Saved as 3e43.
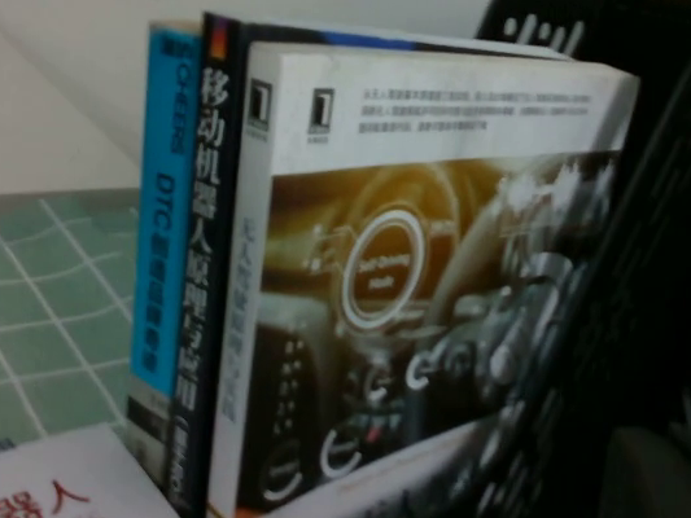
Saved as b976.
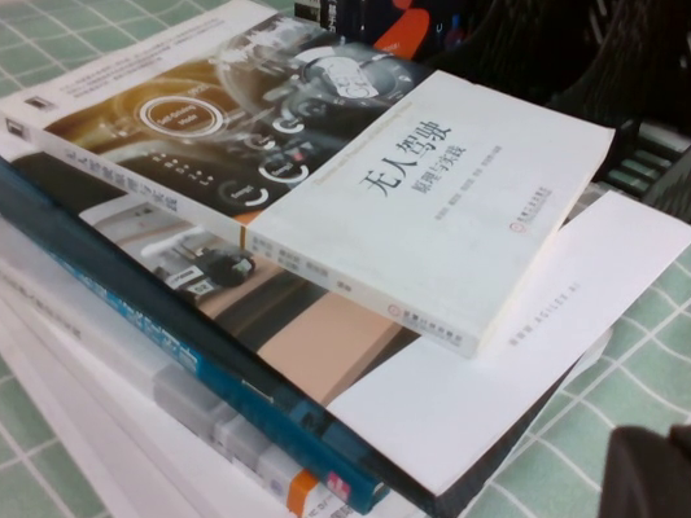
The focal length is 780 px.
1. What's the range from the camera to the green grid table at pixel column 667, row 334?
roughly 438 mm
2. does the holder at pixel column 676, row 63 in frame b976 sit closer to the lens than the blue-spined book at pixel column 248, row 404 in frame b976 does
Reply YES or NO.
NO
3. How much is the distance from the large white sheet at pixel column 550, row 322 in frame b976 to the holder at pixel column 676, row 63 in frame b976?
roughly 407 mm
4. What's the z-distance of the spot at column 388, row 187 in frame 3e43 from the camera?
roughly 218 mm
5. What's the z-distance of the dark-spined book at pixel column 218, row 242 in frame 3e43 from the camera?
roughly 198 mm
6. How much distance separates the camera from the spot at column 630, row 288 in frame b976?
roughly 352 mm
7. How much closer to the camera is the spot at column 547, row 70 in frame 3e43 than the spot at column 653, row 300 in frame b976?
205 mm
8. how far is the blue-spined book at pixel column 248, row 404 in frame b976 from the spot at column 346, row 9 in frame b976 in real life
roughly 291 mm
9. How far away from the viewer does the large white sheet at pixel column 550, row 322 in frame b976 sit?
roughly 328 mm
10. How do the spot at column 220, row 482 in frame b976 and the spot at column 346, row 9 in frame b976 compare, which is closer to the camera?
the spot at column 220, row 482 in frame b976
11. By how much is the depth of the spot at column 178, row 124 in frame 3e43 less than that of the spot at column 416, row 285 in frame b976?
114 mm
